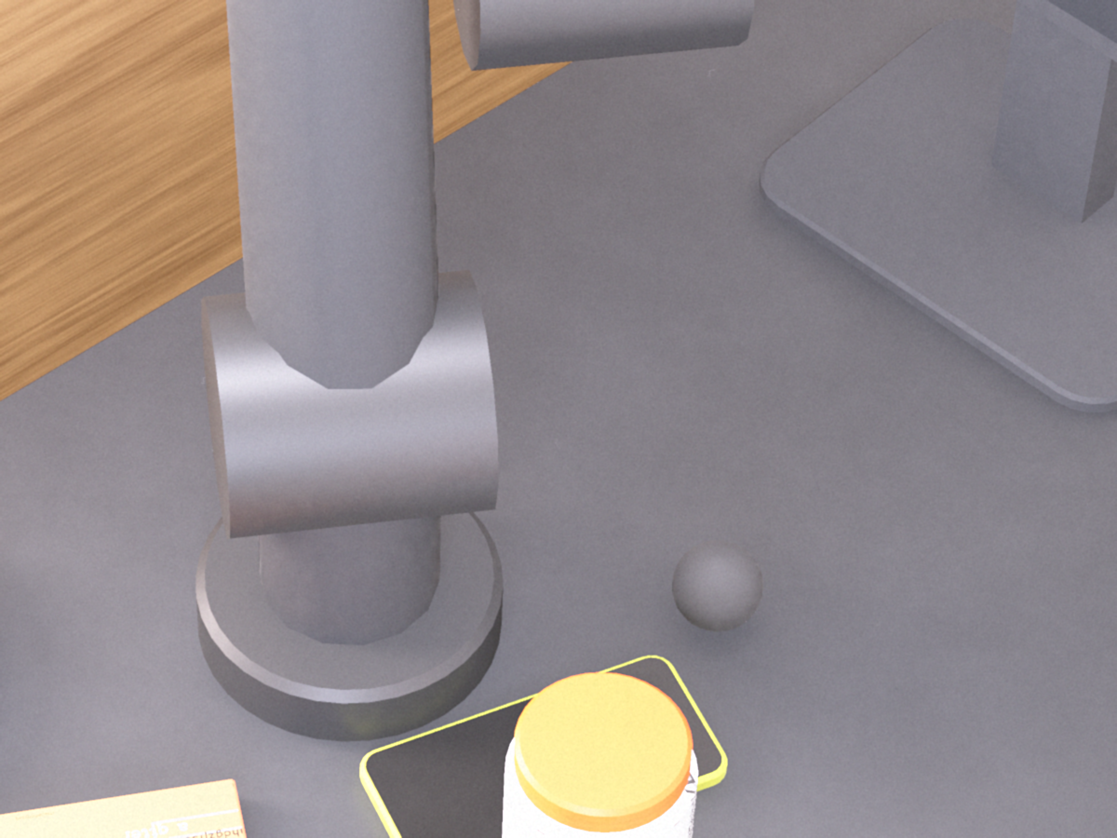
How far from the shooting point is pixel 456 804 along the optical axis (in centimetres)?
176.7

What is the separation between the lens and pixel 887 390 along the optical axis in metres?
1.937

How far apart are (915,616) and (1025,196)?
0.257 meters

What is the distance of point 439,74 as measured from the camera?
2.469 metres

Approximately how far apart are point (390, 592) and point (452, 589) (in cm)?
4.8

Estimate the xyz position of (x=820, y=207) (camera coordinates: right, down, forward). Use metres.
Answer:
(0.124, -0.101, 1.999)

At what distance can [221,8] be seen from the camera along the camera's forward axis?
90.03 inches

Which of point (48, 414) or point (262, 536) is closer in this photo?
point (262, 536)

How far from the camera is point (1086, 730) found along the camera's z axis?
181.3cm

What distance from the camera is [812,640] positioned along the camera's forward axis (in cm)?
184.1

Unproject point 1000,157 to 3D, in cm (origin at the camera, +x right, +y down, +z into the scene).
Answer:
(21.1, -12.5, 201.2)

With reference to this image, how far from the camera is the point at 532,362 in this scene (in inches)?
76.44

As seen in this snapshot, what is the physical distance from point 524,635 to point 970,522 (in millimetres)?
211

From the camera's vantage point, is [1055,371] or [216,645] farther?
[1055,371]

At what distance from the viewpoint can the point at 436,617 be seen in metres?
1.798

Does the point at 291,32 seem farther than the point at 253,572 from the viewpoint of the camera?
No

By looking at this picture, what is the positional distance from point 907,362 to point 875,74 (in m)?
0.180
